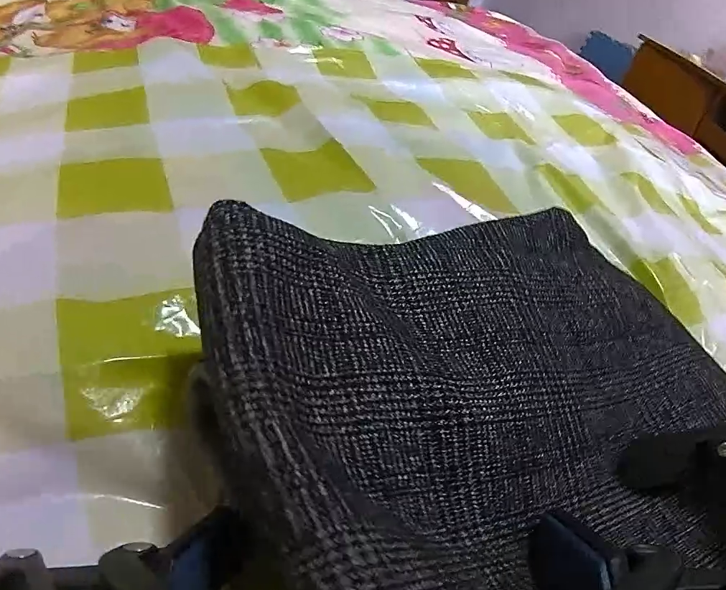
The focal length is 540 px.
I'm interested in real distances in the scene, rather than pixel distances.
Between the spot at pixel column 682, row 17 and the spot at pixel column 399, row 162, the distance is 209 cm.
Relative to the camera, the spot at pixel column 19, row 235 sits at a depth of 19 cm.
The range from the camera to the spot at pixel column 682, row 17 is 164 cm.
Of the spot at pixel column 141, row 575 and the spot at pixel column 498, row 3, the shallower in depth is the spot at pixel column 141, row 575.
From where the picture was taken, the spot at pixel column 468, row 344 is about 17 cm away.
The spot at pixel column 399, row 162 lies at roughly 32 cm from the camera.
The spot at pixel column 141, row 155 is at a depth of 26 cm.
